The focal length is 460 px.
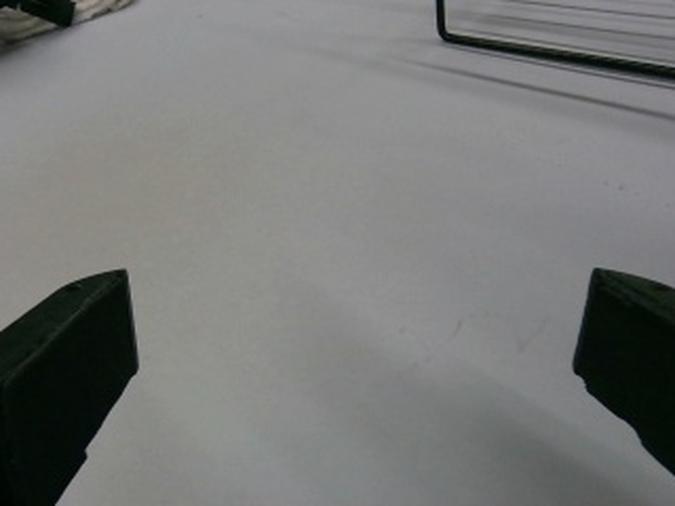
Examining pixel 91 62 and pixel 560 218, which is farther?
pixel 91 62

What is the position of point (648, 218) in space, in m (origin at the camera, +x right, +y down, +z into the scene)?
(0.104, -0.012, 0.159)

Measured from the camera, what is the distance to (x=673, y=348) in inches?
2.85

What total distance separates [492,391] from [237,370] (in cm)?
7.9

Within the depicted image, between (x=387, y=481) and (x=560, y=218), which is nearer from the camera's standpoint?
(x=387, y=481)

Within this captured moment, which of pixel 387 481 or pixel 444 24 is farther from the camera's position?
pixel 444 24

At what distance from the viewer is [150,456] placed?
0.137 meters

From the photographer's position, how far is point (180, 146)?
0.798 feet

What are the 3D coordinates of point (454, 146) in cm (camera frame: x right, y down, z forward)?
(5.0, -4.6, 20.1)

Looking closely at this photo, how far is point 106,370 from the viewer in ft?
0.259

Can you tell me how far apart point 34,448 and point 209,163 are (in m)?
0.184

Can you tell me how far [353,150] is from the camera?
212mm

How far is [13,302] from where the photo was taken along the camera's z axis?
0.192 metres

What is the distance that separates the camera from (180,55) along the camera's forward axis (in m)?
0.316

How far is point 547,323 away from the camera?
0.142 meters

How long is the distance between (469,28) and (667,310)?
9.07 inches

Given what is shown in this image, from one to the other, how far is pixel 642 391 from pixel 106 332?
92mm
